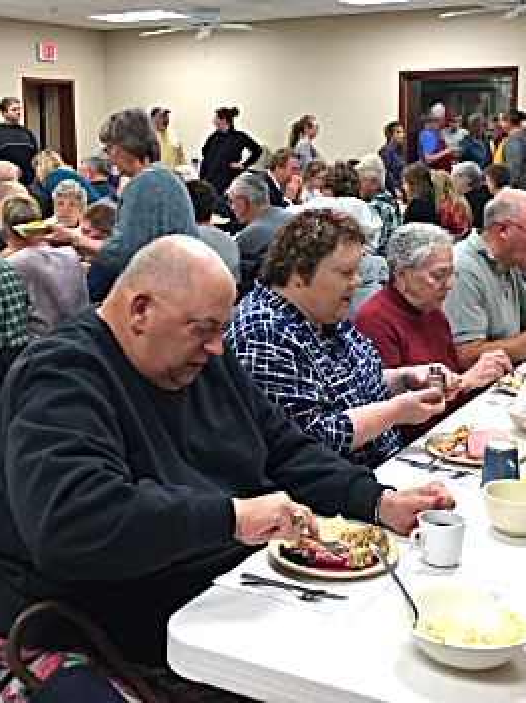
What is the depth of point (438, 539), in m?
1.77
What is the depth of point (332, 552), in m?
1.77
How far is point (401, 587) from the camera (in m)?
1.60
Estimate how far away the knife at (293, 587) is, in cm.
167.0
